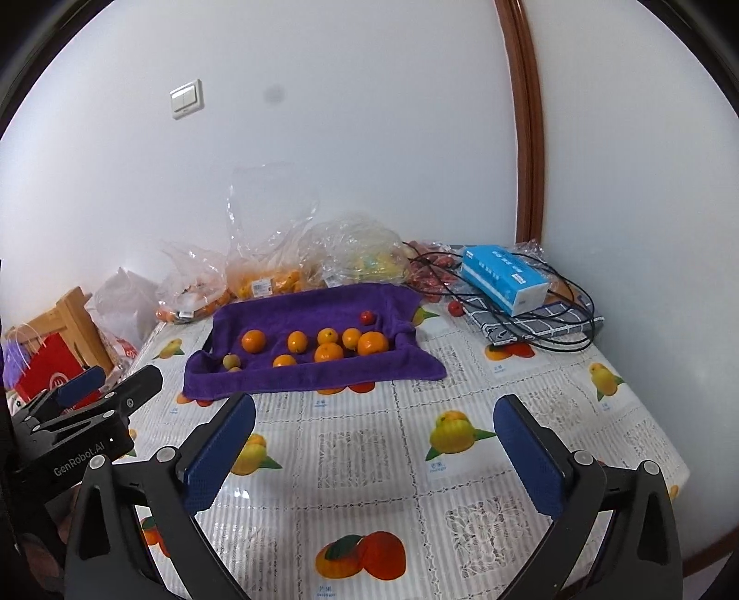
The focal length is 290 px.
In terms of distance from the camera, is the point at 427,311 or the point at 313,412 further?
the point at 427,311

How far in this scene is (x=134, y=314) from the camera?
22.00 inches

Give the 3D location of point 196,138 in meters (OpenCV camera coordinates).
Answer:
(-0.421, -0.416, 0.478)

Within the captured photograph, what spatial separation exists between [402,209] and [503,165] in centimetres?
28.9

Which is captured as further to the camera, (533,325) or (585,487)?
(533,325)

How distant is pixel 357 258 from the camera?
1.610ft

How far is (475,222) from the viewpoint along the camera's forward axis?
0.669m

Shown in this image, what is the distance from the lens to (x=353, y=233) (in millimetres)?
406

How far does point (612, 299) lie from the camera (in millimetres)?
401

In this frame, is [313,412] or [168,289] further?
[168,289]

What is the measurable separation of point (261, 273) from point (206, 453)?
1.790ft

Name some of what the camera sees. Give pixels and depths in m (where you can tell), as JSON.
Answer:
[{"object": "black cables", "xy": [554, 323]}, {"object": "stray red fruit", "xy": [455, 307], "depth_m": 0.472}, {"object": "table", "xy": [562, 409], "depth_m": 0.284}]

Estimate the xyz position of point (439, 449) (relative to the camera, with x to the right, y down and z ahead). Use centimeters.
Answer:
(7.0, 14.6, 27.8)

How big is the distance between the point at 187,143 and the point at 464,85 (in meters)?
0.668

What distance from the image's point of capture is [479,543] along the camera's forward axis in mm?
183

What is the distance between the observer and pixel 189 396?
1.194ft

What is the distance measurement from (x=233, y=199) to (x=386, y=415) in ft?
1.375

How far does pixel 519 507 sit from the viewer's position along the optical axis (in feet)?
0.661
